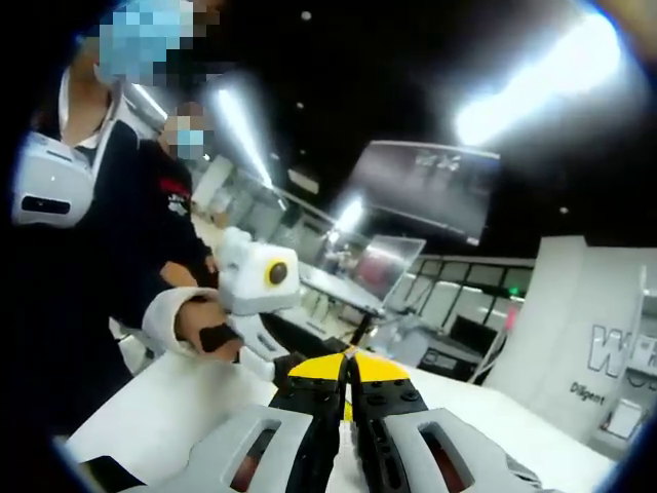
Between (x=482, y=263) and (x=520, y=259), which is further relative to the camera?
(x=482, y=263)

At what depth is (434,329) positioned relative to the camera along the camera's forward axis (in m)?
2.474

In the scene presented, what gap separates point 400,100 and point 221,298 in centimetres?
240.2

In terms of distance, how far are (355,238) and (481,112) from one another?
4.243 meters

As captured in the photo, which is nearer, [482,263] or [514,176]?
[514,176]

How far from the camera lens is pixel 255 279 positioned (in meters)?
0.178

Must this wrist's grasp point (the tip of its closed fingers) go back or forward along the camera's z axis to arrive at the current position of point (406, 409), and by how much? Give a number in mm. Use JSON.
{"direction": "back", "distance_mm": 71}

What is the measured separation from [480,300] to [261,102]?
5.123 meters

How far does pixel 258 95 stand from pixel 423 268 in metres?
5.339

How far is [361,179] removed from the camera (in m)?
0.887

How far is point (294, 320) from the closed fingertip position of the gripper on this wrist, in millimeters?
101

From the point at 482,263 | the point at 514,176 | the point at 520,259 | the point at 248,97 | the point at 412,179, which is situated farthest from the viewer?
the point at 482,263

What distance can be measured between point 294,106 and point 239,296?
10.684 ft

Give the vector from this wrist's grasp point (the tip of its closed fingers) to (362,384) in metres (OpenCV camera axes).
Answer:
(-0.003, -0.003, -0.051)

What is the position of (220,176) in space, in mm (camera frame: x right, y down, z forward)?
(-2889, -1870, 4268)

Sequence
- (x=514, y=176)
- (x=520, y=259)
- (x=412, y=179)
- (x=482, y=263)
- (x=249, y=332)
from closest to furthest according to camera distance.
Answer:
(x=249, y=332) → (x=412, y=179) → (x=514, y=176) → (x=520, y=259) → (x=482, y=263)

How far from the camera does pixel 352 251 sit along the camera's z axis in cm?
508.0

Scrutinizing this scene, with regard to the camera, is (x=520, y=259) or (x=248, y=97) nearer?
(x=248, y=97)

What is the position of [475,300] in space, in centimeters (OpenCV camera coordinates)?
(255.5, 86.2, 357.7)

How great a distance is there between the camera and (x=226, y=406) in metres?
0.161

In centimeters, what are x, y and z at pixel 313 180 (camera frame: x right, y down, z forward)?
(-68.3, -174.2, 477.8)

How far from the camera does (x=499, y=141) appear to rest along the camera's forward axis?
1555mm

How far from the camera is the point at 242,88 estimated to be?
7.652 feet

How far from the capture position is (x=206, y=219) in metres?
4.210

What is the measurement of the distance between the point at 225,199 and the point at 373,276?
4911 millimetres

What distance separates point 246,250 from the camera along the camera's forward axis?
0.173 metres

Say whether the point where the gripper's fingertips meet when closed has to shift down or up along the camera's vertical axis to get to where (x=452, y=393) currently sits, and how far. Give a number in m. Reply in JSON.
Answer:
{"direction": "down", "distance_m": 0.370}
